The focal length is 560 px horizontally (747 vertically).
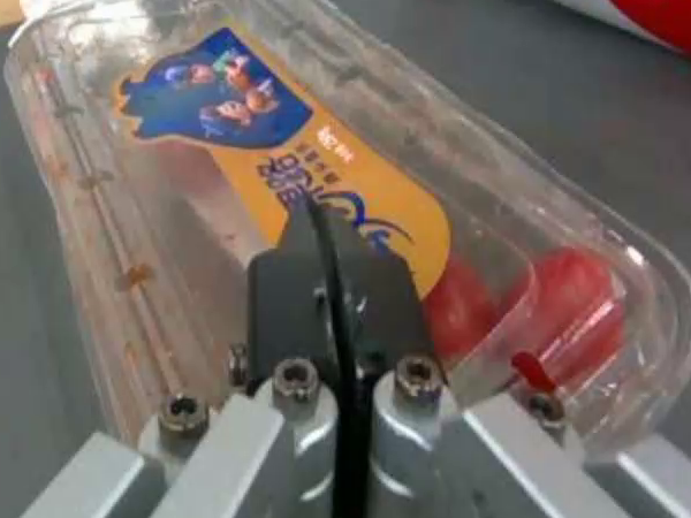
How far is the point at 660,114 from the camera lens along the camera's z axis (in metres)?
0.240

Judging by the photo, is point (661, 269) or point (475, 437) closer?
point (475, 437)

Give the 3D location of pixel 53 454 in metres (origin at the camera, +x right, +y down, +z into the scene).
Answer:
(-0.069, 0.035, 0.125)

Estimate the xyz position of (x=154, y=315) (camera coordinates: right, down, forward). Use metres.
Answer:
(-0.055, 0.012, 0.155)

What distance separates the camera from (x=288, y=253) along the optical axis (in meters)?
0.124

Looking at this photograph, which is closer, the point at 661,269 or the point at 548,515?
the point at 548,515

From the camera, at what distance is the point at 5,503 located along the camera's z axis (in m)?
0.116

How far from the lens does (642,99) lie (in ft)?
0.816

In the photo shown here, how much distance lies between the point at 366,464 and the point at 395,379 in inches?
0.55

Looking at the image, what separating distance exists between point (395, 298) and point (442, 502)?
3.4cm

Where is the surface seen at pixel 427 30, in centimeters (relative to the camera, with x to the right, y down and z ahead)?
(4.3, -9.1, 30.3)

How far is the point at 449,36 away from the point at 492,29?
0.024 meters

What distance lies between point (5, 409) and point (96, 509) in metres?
0.081

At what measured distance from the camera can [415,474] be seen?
94 millimetres

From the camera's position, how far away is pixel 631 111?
243 millimetres

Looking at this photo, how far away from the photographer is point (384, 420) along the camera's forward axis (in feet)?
0.304

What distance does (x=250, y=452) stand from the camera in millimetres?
78

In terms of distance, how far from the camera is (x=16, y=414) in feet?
0.431

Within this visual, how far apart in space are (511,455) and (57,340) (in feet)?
0.410

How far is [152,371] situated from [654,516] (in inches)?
4.45

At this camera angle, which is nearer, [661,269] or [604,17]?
[661,269]

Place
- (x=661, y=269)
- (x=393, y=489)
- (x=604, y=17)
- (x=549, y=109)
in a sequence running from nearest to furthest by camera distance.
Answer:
(x=393, y=489)
(x=661, y=269)
(x=549, y=109)
(x=604, y=17)

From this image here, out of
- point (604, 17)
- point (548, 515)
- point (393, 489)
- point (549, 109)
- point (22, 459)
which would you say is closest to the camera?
point (548, 515)
